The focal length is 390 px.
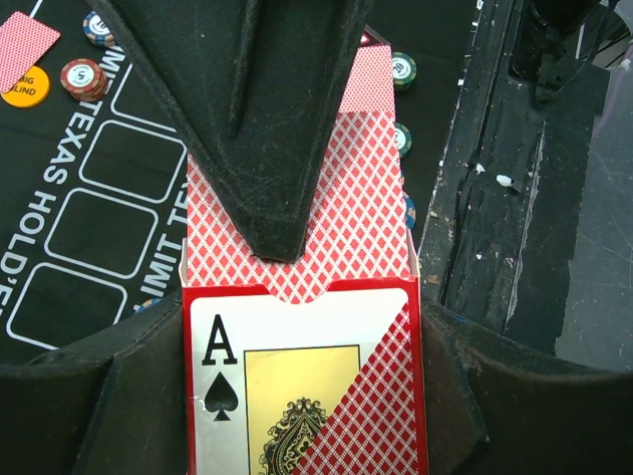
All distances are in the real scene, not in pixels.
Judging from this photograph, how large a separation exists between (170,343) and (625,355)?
1.512ft

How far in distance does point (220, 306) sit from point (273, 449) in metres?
0.038

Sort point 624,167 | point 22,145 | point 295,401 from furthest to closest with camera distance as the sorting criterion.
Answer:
point 624,167
point 22,145
point 295,401

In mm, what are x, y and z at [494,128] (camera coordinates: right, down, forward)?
(199, -122, 441)

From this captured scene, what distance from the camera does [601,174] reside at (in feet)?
1.426

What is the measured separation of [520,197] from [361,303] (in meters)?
0.381

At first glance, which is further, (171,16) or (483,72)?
(483,72)

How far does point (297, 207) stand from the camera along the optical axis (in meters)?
0.102

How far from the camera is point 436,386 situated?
0.032 m

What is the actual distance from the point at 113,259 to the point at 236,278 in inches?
12.34

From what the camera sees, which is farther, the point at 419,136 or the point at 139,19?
the point at 419,136

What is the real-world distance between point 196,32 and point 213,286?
6.2 cm

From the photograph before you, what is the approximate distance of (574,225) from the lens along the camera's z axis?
0.417 m

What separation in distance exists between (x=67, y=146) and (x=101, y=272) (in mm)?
139

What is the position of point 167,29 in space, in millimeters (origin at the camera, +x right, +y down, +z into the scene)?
(-33, -46, 85)

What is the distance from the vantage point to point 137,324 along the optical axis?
9.4cm

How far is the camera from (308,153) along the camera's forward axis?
98mm

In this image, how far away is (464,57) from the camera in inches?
17.95

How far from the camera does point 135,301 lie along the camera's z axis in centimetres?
36.2

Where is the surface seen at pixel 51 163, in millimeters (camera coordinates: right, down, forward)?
(-267, -75, 387)

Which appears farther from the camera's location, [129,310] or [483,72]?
[483,72]

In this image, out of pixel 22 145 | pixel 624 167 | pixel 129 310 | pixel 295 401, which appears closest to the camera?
pixel 295 401

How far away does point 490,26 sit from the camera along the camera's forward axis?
0.471 m
